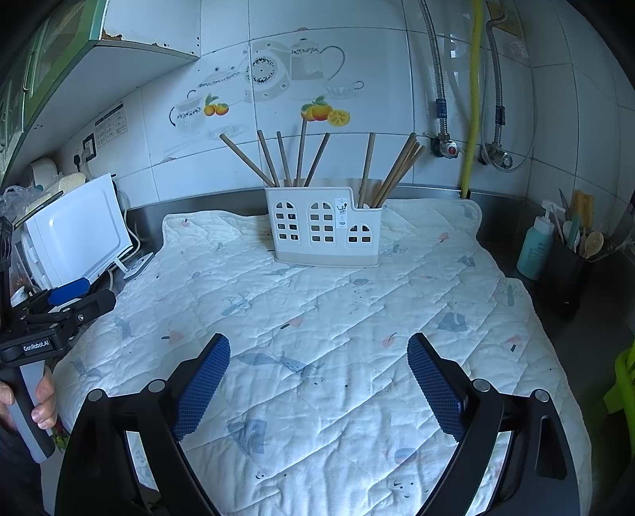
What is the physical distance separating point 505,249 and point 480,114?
315 mm

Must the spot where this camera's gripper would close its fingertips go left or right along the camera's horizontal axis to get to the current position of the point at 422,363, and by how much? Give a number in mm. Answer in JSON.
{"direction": "right", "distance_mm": 44}

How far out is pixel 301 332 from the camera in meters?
0.31

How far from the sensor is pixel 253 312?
1.131 feet

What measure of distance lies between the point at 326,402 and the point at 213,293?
0.26 m

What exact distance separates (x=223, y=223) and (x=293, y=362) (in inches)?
15.96

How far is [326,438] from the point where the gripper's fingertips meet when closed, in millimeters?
132

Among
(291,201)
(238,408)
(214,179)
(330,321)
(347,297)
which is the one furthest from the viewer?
(214,179)

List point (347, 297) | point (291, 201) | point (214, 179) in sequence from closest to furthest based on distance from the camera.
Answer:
point (347, 297)
point (291, 201)
point (214, 179)

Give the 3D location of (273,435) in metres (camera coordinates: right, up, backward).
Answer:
(-0.041, -0.157, -0.190)

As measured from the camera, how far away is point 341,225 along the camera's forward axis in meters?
0.39

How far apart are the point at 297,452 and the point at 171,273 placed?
43.1 centimetres

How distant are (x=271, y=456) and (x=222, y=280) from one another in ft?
1.03

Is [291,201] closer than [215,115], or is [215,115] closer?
[291,201]

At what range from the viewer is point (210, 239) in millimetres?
558

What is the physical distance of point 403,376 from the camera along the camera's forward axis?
23.6cm

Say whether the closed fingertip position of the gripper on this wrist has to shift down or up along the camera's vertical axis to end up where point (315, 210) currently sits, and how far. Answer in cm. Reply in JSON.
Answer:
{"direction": "up", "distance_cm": 13.2}

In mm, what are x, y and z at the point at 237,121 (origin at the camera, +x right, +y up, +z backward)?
(-176, 328, -448)

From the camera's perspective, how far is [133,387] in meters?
0.22

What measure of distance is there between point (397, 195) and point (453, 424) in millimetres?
481

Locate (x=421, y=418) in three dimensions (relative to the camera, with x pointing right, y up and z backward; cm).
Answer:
(10.2, -14.4, -19.0)

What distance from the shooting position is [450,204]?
0.45 m

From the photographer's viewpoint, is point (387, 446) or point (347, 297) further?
point (347, 297)

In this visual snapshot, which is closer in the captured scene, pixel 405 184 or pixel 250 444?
pixel 250 444

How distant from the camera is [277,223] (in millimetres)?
419

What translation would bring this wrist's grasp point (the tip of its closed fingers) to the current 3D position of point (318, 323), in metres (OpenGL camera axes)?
(0.002, -0.034, -0.187)

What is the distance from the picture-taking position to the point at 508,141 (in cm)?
37.4
